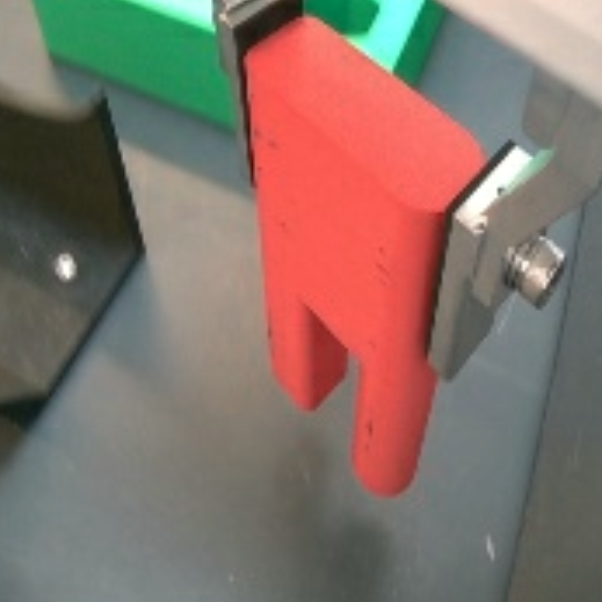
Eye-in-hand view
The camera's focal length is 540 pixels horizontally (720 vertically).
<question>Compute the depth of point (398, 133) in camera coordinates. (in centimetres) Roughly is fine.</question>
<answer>roughly 12 centimetres</answer>
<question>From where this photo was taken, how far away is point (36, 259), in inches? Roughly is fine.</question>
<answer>roughly 11 inches</answer>
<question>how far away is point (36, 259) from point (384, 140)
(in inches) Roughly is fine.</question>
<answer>roughly 9 inches</answer>
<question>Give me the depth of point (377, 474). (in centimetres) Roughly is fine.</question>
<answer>roughly 19 centimetres</answer>
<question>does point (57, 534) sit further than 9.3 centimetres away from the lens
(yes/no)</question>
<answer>yes</answer>
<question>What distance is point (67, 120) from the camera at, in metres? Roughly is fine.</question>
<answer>roughly 0.25 metres</answer>
